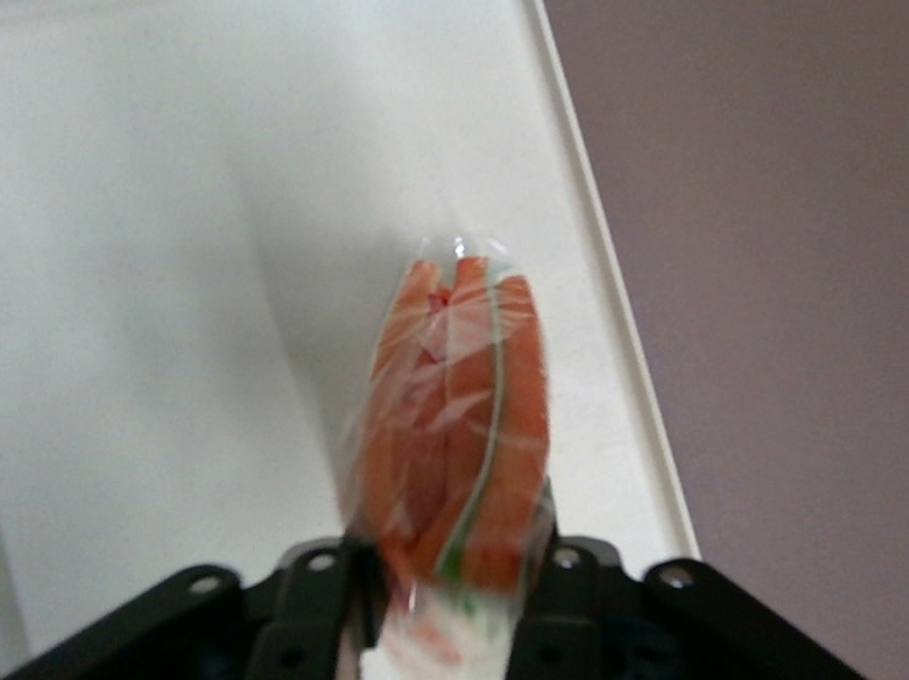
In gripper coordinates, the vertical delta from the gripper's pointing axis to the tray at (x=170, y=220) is 7 centimeters up.
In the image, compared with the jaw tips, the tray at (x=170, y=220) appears higher.
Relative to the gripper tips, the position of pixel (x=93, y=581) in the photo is lower.
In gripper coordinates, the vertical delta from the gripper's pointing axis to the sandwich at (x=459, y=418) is 3 centimeters up.
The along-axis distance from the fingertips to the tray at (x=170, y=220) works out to 10 centimeters.
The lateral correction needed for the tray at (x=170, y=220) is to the left.
